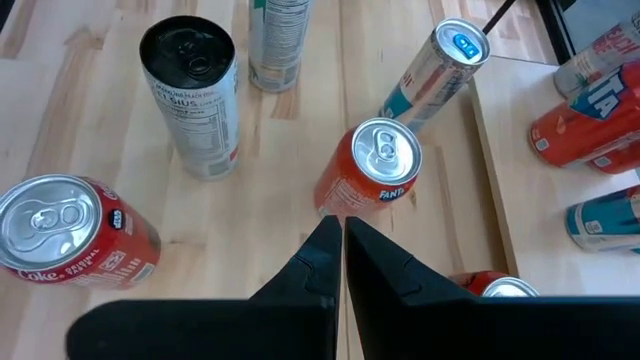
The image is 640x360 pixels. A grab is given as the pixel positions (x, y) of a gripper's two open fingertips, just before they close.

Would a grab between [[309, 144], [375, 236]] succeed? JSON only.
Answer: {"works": false, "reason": "slips"}

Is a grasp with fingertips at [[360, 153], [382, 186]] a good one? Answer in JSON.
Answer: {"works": false, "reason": "too_narrow"}

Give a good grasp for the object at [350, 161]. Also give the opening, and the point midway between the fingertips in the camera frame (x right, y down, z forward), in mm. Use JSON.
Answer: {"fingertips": [[330, 135], [411, 205]], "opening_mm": 85, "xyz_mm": [42, -5, 262]}

